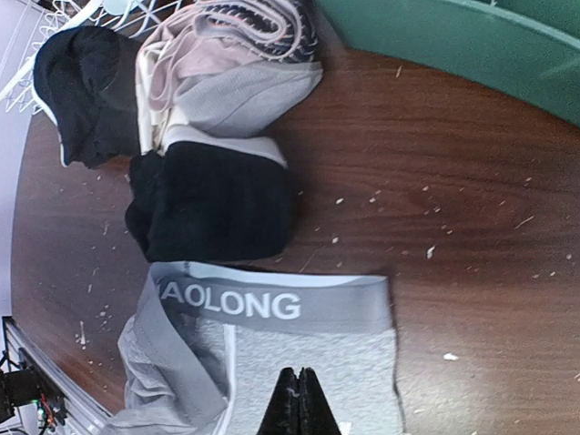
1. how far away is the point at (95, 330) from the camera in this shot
about 29.9 centimetres
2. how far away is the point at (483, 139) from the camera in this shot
about 16.4 centimetres
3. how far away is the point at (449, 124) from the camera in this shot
about 17.4 centimetres
